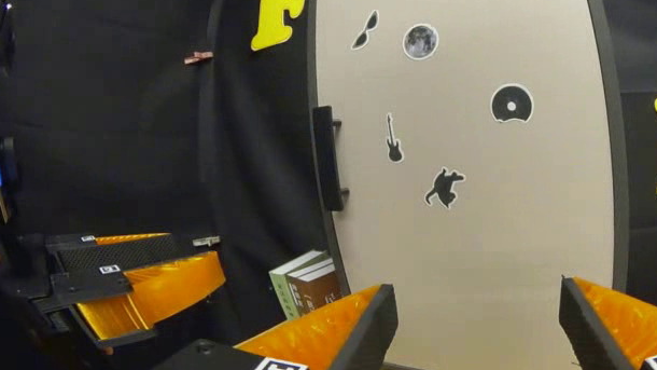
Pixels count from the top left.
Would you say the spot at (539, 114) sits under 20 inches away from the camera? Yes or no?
Yes.
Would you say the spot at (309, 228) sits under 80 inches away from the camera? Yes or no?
Yes.
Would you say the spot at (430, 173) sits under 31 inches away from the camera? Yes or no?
Yes.
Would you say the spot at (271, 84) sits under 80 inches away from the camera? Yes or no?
Yes.
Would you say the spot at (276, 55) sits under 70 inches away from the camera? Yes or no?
Yes.
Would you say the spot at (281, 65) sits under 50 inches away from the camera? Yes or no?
Yes.
